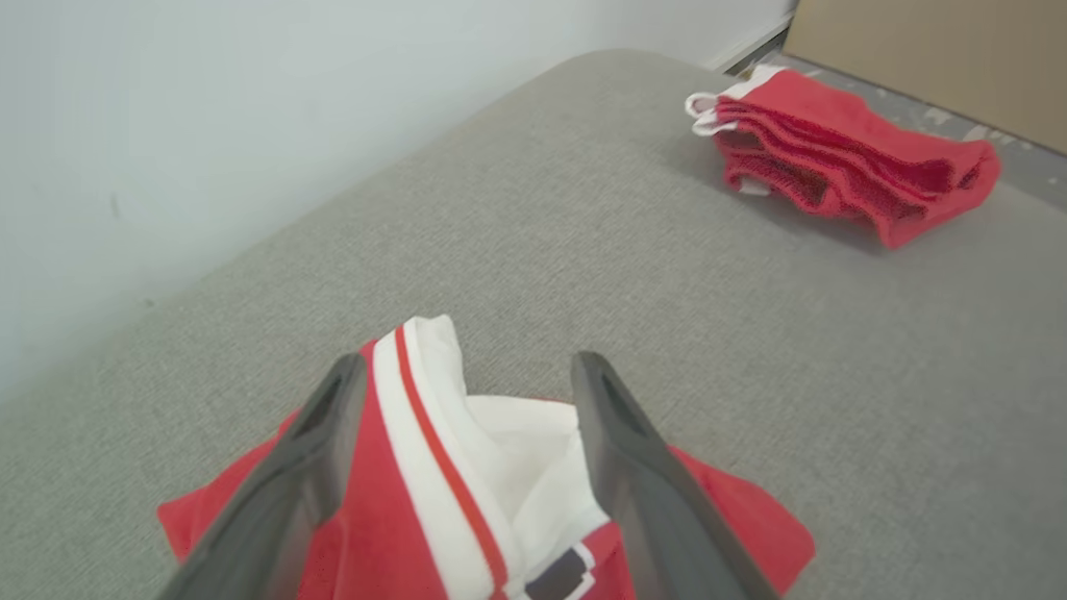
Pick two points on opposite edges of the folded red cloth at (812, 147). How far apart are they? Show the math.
Actual size ≈ 17.5 cm
Edge pixels: (686, 100), (973, 208)
Size in pixels = sqrt((973 - 686)^2 + (208 - 100)^2) = 307 px
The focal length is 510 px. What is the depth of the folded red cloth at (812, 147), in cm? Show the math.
Depth = focal length * actual size / size in pixels = 510 * 17.5 / 307 = 29.1 cm
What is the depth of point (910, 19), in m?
0.91
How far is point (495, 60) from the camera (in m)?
0.57
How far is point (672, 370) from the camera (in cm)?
24.9
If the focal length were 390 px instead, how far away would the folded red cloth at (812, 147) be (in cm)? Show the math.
Depth = focal length * actual size / size in pixels = 390 * 17.5 / 307 = 22.2 cm
